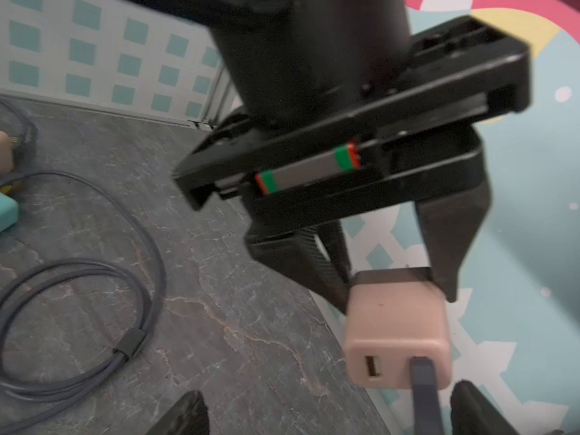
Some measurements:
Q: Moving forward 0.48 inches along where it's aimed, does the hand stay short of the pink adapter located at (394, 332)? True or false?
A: True
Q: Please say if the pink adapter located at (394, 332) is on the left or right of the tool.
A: Right
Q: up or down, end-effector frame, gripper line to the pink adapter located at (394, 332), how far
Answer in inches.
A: Up by 0.1 inches
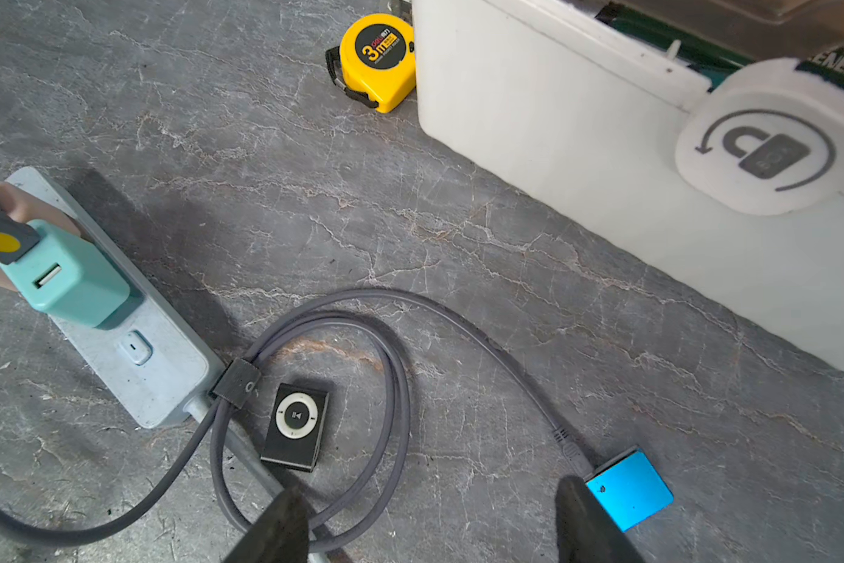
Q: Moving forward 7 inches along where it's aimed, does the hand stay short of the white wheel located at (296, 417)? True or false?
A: False
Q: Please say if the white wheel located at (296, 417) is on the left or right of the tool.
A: Left
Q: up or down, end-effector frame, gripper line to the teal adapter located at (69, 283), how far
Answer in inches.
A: Up by 0.3 inches
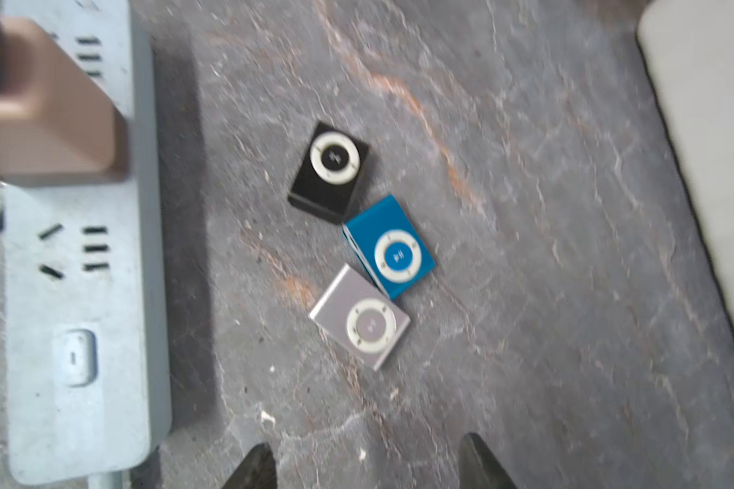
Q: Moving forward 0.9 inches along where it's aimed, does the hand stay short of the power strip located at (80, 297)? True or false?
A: True
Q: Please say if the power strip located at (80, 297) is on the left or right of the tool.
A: Left
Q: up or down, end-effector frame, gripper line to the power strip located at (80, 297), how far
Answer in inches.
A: Up by 1.1 inches
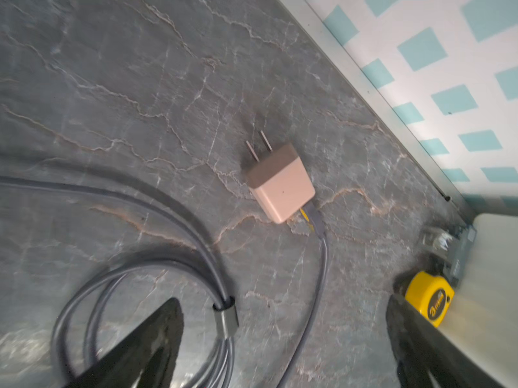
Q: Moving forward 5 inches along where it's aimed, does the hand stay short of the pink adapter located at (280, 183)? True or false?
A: False
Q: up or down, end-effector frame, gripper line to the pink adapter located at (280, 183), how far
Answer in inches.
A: Up by 0.8 inches
